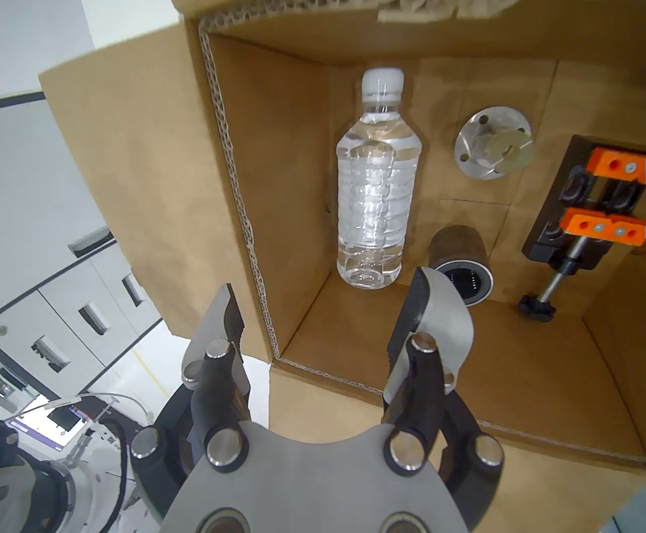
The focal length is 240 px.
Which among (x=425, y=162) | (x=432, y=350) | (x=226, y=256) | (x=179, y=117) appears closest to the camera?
(x=432, y=350)

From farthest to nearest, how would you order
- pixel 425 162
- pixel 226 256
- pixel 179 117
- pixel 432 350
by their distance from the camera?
pixel 425 162, pixel 226 256, pixel 179 117, pixel 432 350

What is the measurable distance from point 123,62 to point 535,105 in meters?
0.275

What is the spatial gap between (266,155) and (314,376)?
182mm

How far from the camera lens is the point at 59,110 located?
13.6 centimetres

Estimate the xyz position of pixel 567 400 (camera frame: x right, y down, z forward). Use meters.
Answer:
(0.206, 0.106, 0.188)

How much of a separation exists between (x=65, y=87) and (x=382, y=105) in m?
0.200

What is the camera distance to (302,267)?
0.241 metres

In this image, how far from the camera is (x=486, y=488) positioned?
75 millimetres

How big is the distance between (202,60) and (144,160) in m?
0.067

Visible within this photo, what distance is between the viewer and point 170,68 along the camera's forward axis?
0.343 ft

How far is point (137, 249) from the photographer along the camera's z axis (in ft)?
0.640

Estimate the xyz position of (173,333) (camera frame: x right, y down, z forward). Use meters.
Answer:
(-0.155, 0.070, 0.266)

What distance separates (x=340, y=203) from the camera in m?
0.235

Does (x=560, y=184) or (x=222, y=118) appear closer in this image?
(x=222, y=118)

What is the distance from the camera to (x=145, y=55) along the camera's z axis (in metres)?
0.104

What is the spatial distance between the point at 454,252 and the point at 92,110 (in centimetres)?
27.1

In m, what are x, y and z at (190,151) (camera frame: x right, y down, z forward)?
(-0.066, -0.062, 0.127)

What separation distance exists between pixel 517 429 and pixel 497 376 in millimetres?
42

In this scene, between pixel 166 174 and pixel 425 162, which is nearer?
pixel 166 174

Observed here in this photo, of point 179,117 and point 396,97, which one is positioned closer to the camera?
point 179,117

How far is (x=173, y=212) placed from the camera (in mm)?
157

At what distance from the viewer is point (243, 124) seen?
133mm
